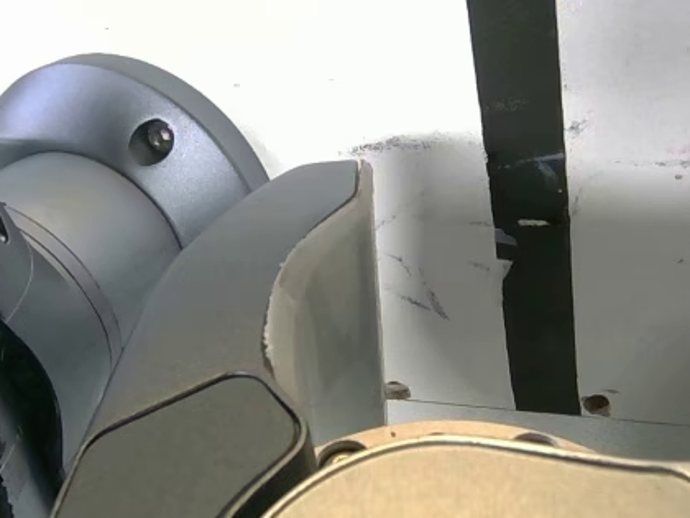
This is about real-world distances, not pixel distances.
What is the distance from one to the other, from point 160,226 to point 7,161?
0.048 metres

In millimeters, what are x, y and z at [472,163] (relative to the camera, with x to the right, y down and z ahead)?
(34, -25, 168)

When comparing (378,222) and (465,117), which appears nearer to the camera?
(465,117)

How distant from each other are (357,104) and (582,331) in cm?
9.1

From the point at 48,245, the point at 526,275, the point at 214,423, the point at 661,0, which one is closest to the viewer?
the point at 214,423

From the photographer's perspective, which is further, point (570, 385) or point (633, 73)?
point (570, 385)

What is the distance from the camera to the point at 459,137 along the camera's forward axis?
0.542ft

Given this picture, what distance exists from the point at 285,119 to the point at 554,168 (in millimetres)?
75

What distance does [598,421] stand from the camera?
0.655 feet

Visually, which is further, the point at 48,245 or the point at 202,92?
the point at 202,92

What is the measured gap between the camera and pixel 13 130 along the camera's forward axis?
187mm

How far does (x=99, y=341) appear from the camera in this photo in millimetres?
160

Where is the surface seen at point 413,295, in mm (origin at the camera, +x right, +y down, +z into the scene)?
(21, 11, 198)

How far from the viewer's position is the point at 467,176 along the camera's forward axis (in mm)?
171

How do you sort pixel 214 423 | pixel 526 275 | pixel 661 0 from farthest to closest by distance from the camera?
pixel 526 275, pixel 661 0, pixel 214 423

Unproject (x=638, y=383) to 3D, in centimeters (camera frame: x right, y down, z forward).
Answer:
(8.7, 3.7, 18.7)

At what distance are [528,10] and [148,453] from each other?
0.124 meters

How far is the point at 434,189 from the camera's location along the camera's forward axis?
0.577ft

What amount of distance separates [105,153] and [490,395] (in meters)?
0.139

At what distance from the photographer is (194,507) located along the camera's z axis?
64mm

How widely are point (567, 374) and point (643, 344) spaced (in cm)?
2.5

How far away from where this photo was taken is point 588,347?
186mm

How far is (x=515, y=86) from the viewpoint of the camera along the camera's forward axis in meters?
0.154
